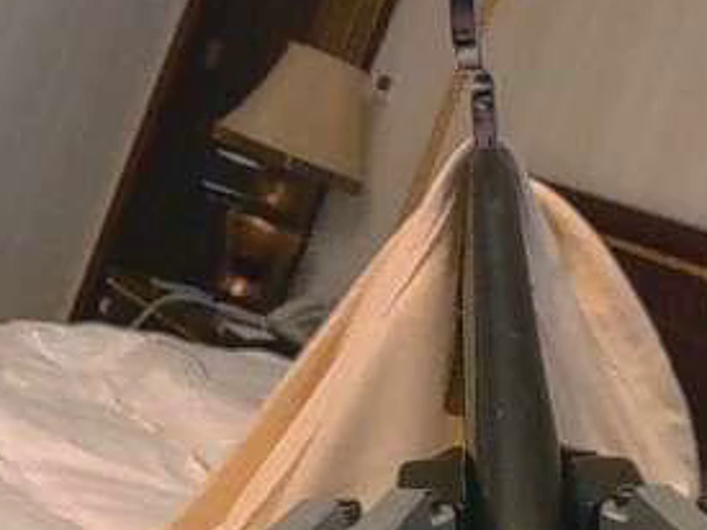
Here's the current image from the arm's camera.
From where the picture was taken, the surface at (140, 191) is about 392 centimeters away.
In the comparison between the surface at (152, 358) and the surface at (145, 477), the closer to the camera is the surface at (145, 477).
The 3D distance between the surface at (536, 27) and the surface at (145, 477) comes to 177 centimeters.
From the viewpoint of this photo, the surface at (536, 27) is 261 centimeters away.
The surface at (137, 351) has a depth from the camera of 177 centimeters.
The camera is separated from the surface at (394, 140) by 290 centimeters.
